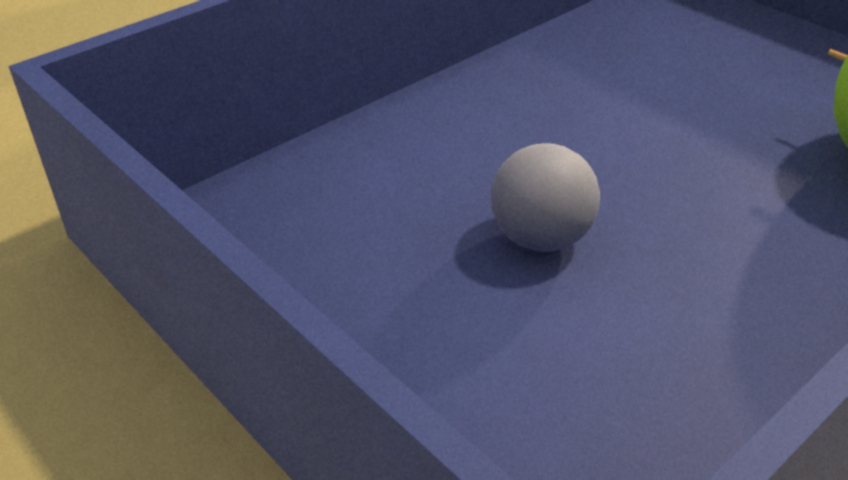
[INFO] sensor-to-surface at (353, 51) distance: 392 mm
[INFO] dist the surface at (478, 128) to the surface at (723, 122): 111 mm
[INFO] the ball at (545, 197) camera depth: 307 mm
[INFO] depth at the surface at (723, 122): 401 mm
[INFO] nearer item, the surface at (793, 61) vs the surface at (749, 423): the surface at (749, 423)
